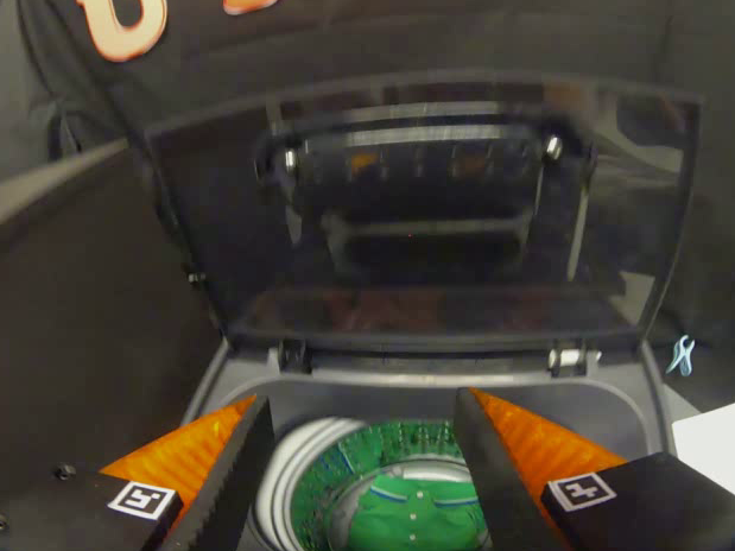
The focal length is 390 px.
Q: What depth does the camera see point <175, 118> at?
A: About 0.803m.
Q: Assess if point <228, 24> is at a larger distance from the camera than point <37, 195>.
A: Yep.
Q: camera to point <216, 486> longer than camera to point <310, 17>?
A: Nope.
